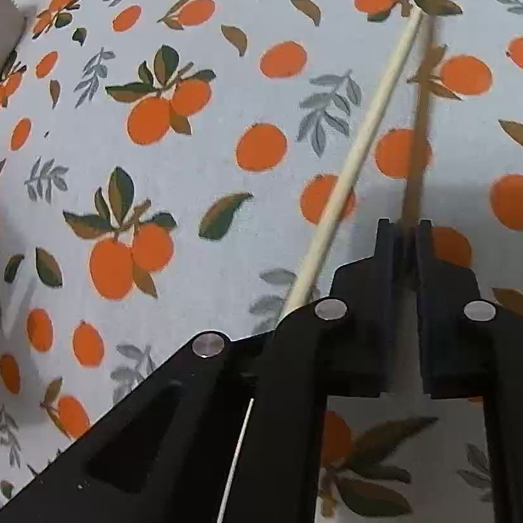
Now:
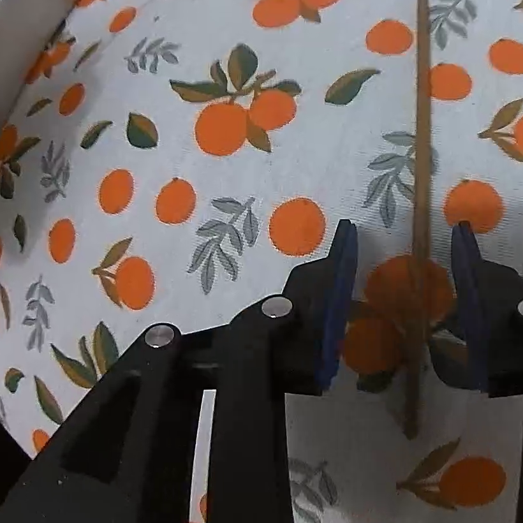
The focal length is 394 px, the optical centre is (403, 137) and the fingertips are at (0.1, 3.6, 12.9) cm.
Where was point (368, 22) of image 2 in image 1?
[239, 128]
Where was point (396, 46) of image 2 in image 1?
[268, 158]
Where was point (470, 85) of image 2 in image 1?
[353, 200]
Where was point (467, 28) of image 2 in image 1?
[349, 121]
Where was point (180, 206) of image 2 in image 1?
[93, 351]
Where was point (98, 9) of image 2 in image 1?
[1, 118]
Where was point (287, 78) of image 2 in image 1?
[161, 209]
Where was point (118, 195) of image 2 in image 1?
[43, 334]
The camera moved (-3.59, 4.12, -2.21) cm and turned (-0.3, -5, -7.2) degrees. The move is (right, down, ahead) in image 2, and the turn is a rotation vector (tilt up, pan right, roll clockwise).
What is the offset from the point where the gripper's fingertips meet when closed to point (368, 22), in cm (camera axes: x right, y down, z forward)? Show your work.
In image 1: (239, 128)
Lens distortion: too large to triangulate
Depth by eye ≈ 17.6 cm
Right of the camera ≈ -1.6 cm
Down from the camera ≈ -5.3 cm
Offset = (right, down, depth) - fingertips = (-1.6, -5.3, 17.6) - (0.1, 3.6, 12.9) = (-1.7, -8.9, 4.7) cm
Between the fingers? no
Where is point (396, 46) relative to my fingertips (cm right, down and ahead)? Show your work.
In image 1: (268, 158)
Lens distortion: small
Corrected for the turn = (268, 158) rotated by (0.3, 5, 7.2) degrees = (304, 141)
Parallax in y = 141 - 46 = 95 px
Pixels from centre = 141 - 137 = 4 px
Depth = (focal length * move down - pixels from centre * move ahead) / parallax = (394 * 4.12 - 4 * (-2.21)) / 95 = (1623.28 - (-8.84)) / 95 = 1632.12 / 95 = 17.2 cm
Right of the camera = (x - centre x) * depth / focal length = (396 - 403) * 17.2 / 394 = -0.3 cm
Down from the camera = (y - centre y) * depth / focal length = (46 - 137) * 17.2 / 394 = -4.0 cm
Offset = (right, down, depth) - fingertips = (-0.3, -4.0, 17.2) - (0.1, 3.6, 12.9) = (-0.4, -7.6, 4.3) cm
Between the fingers? no
